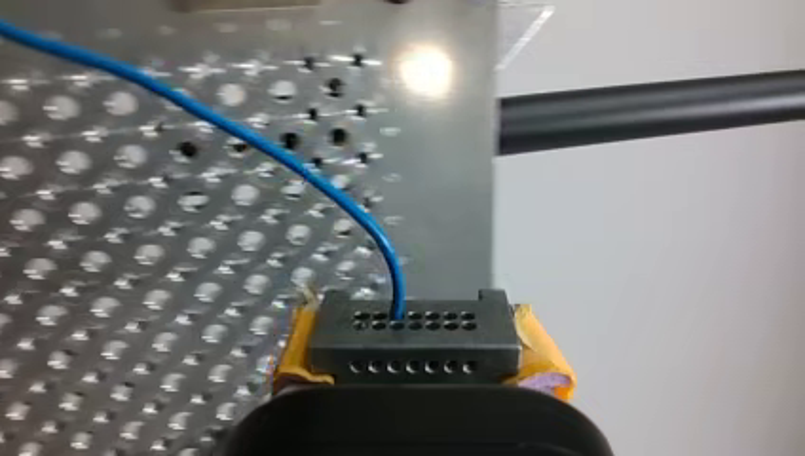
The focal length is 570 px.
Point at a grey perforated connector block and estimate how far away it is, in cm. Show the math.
Pixel: (450, 344)
Opposite edges: (312, 337), (517, 337)
Size in pixels = 517 - 312 = 205 px
Actual size ≈ 3.9 cm
Distance = focal length × actual size / size in pixels = 570 × 3.9 / 205 = 10.8 cm
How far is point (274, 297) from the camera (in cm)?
25.4
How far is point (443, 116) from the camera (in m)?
0.248
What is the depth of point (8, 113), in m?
0.206
